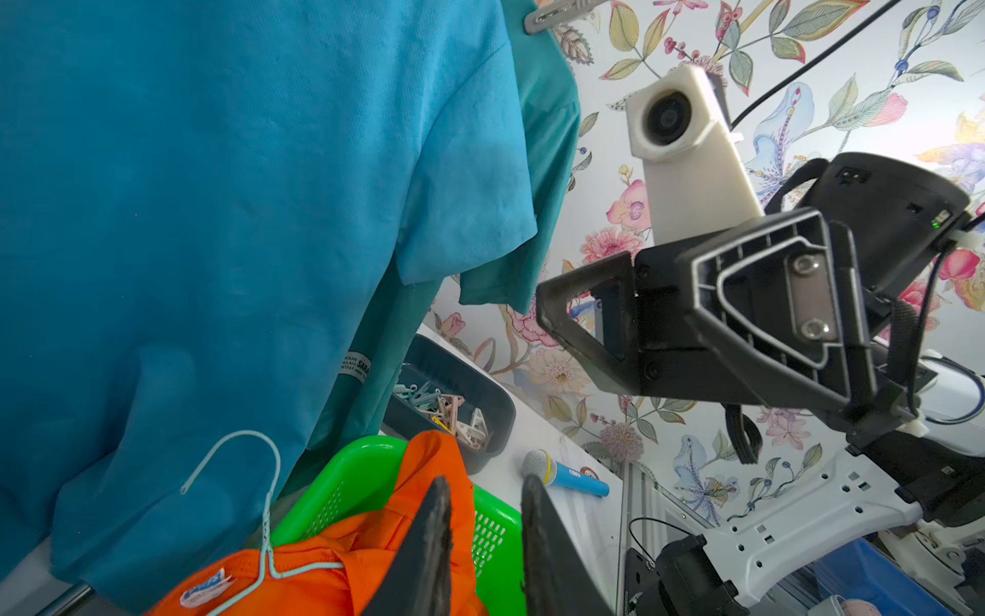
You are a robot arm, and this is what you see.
To be level with the blue t-shirt seen at [237, 148], the gripper must still advance 0.177 m.
To be level with the green tray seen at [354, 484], the gripper must still advance 0.184 m.
To be level with the orange t-shirt seen at [364, 540], the gripper must still advance 0.136 m.
